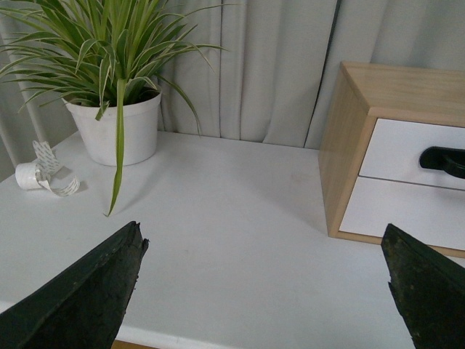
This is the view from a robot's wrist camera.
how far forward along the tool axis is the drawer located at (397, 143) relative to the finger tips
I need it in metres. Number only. 0.240
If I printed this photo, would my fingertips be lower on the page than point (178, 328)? no
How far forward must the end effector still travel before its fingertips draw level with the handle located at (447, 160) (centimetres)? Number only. 21.4
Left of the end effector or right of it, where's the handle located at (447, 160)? right
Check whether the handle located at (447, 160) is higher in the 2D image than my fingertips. yes
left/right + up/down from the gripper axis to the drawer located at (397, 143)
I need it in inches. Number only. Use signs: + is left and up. [-7.4, -2.6]
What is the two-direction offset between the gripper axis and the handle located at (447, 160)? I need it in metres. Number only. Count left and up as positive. [-0.235, -0.075]
